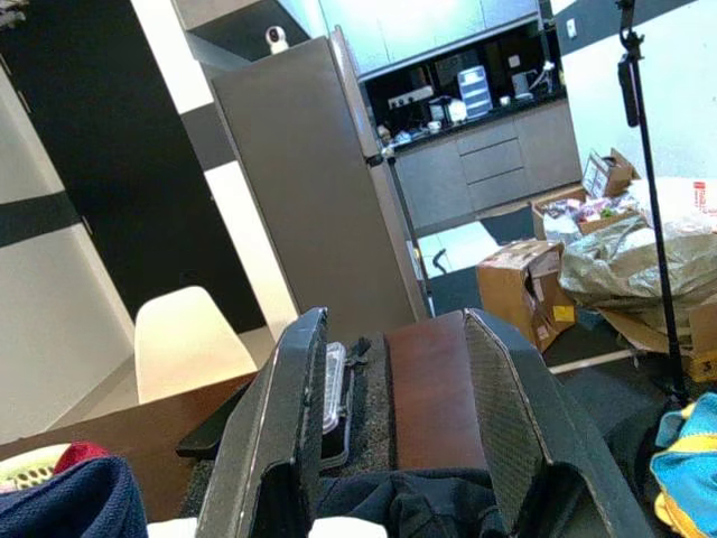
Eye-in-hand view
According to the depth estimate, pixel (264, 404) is 0.075 m from the camera.
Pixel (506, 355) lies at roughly 0.086 m from the camera.
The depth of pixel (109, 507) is 0.152 m.
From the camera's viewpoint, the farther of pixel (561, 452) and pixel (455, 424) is pixel (455, 424).
